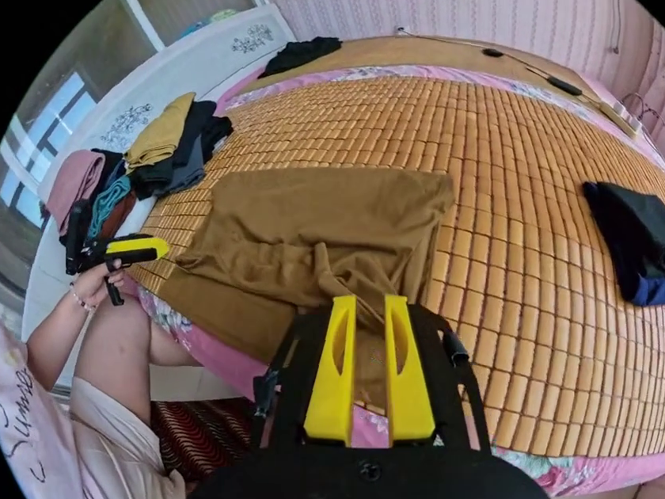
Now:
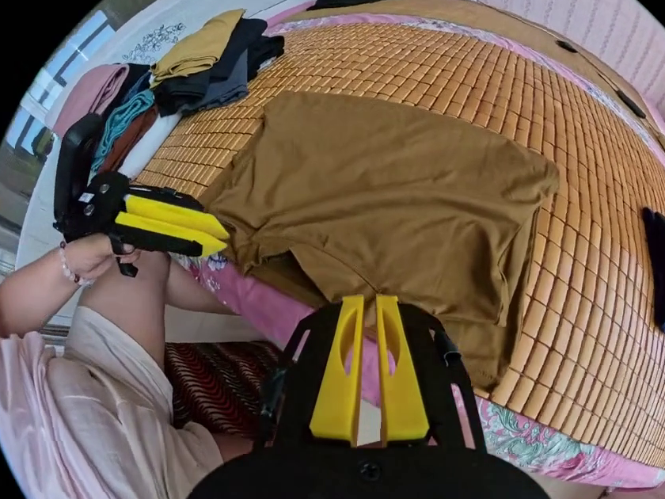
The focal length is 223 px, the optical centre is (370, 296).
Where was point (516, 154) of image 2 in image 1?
[409, 181]
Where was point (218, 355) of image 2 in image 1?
[206, 410]
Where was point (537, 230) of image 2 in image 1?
[436, 248]
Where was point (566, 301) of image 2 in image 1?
[483, 310]
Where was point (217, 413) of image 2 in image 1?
[203, 460]
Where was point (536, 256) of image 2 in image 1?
[436, 274]
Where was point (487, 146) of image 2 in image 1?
[381, 184]
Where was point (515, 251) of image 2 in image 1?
[409, 276]
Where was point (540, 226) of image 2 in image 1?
[440, 243]
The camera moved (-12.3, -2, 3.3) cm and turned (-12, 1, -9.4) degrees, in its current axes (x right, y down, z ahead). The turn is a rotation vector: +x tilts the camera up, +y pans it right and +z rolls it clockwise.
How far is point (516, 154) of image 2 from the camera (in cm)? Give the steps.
Same point in image 1: (409, 181)
Lens distortion: too large to triangulate
Depth by eye ≈ 24.0 cm
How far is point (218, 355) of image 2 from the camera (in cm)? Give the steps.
Same point in image 1: (206, 410)
Lens distortion: too large to triangulate
Depth by eye ≈ 53.8 cm
